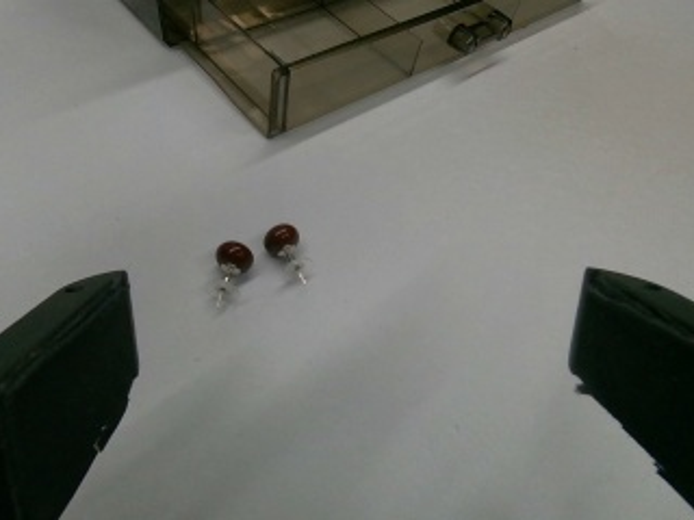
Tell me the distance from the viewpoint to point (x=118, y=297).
7.7 centimetres
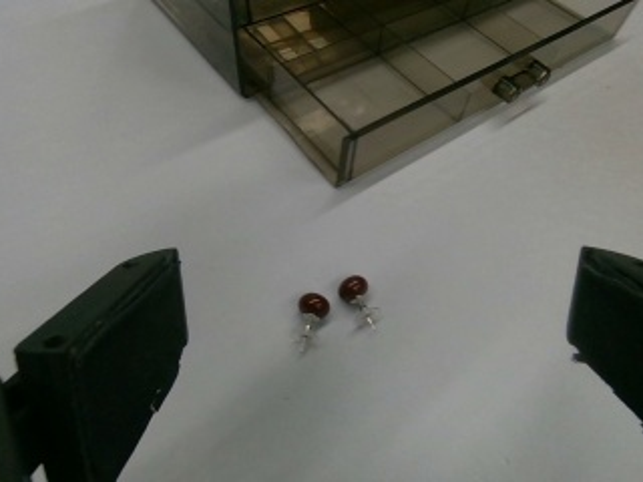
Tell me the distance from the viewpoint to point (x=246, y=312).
16.1 centimetres
